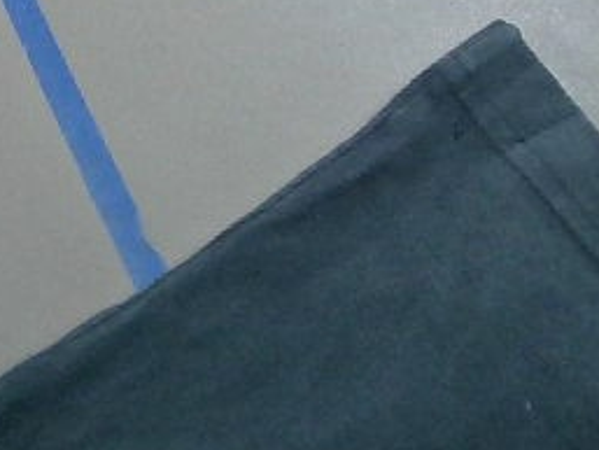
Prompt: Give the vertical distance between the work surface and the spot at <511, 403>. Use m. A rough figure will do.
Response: Approx. 0.00 meters

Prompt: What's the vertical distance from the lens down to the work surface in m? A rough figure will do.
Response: Approx. 0.26 meters

